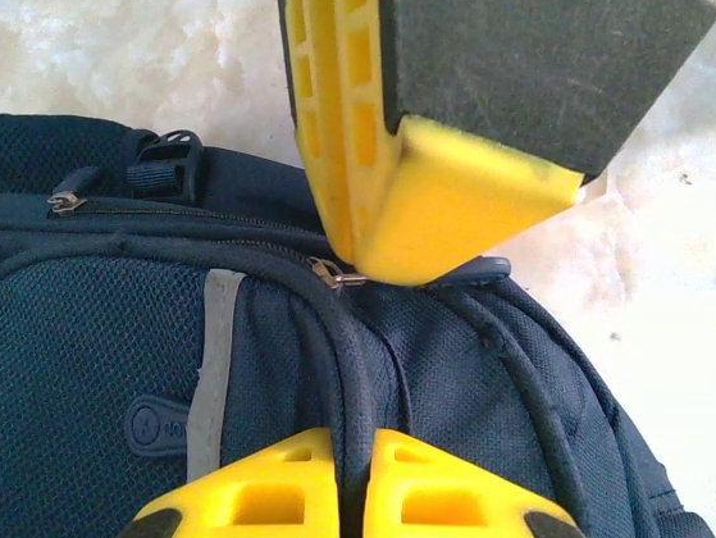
Q1. For this image, is point x=106, y=519 less than 40 mm away from the camera? Format: JSON
A1. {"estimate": false}

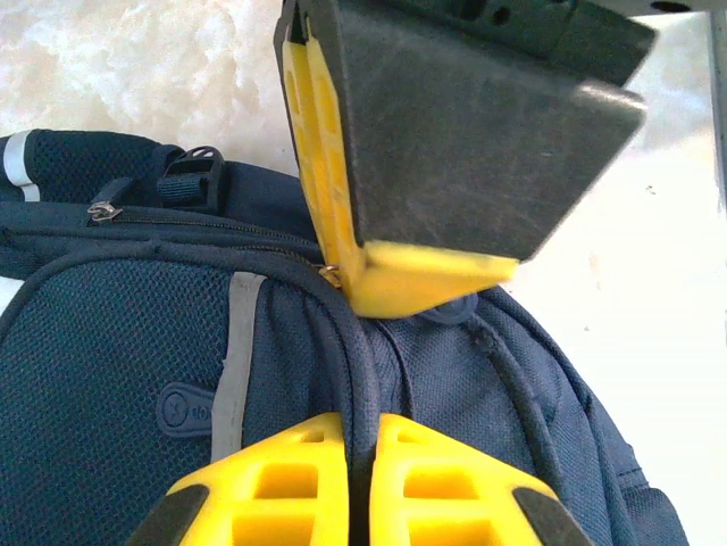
Q2. For this image, is point x=464, y=33 less than 200 mm away from the camera? Format: JSON
A2. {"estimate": true}

